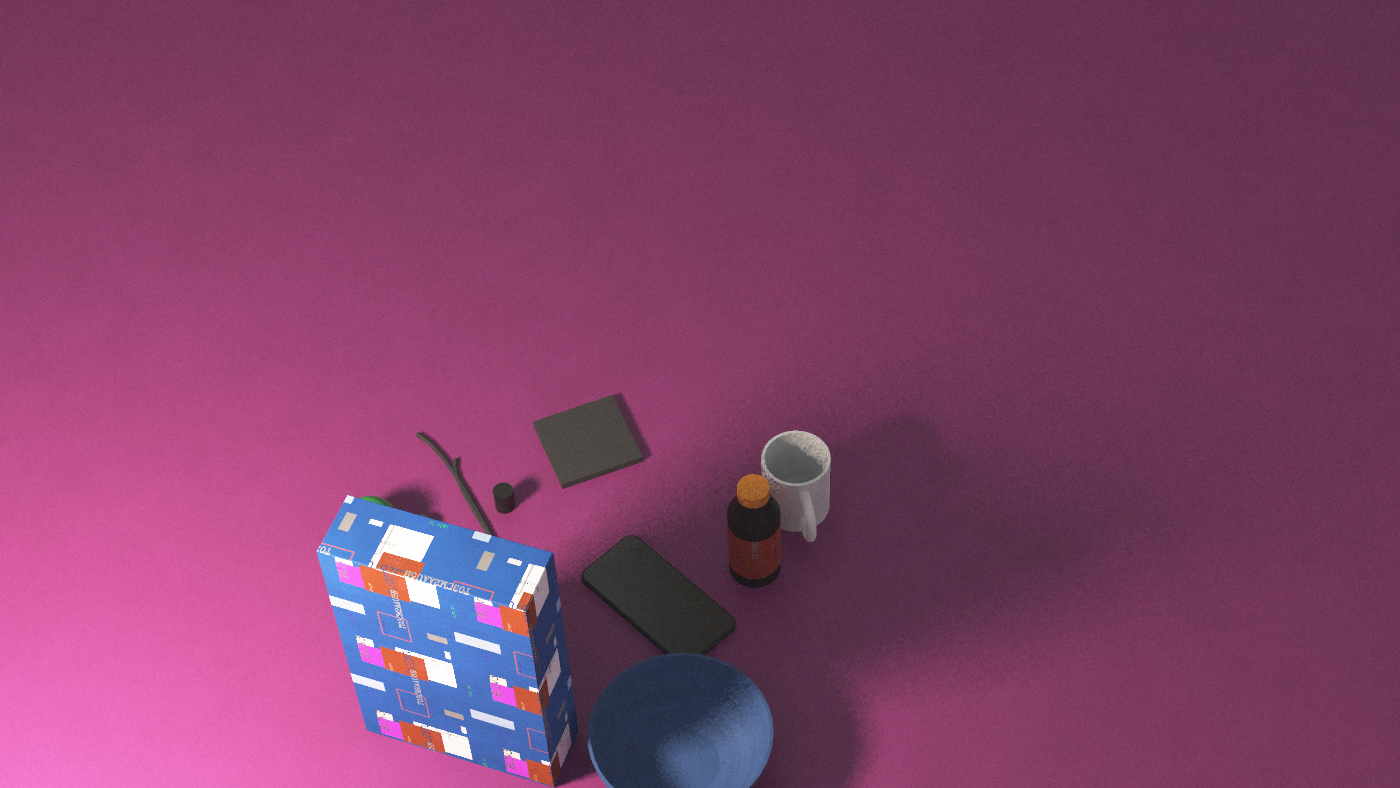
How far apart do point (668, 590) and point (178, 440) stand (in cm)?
53.7

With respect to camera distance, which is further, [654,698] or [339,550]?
[654,698]

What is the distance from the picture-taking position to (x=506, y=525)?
227.2 centimetres

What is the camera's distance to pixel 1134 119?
2.593 m

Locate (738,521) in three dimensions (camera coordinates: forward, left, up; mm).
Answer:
(2147, -36, -118)

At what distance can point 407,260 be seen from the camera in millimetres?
2494

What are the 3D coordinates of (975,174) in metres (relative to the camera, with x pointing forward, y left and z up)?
(2.547, -0.303, 0.241)

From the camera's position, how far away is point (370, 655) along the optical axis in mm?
2014

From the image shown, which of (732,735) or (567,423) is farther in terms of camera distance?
(567,423)

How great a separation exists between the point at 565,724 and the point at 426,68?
0.927m

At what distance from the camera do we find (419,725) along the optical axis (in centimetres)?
208.6

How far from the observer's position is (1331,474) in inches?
89.76

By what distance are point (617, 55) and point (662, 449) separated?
57.7cm

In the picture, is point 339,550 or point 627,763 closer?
point 339,550

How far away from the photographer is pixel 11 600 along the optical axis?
2.234 m

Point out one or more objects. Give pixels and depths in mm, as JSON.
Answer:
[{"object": "phone", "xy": [657, 599], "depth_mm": 2202}, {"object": "bottle", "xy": [754, 533], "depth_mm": 2147}]

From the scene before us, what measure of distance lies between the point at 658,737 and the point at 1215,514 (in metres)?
0.591

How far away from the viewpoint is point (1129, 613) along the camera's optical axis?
7.173 ft
